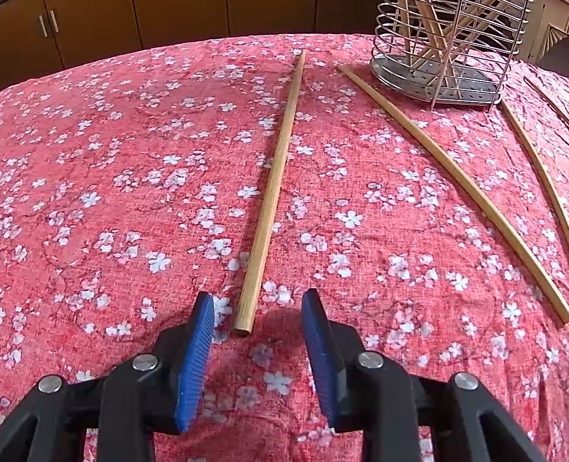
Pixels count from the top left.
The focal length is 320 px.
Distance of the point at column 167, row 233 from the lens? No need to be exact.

150 mm.

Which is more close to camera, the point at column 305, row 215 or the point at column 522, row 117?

The point at column 305, row 215.

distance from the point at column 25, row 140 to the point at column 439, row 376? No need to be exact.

319 mm.

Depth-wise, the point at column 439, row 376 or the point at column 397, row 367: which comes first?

The point at column 397, row 367.

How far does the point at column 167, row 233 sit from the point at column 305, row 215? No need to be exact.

68 mm.

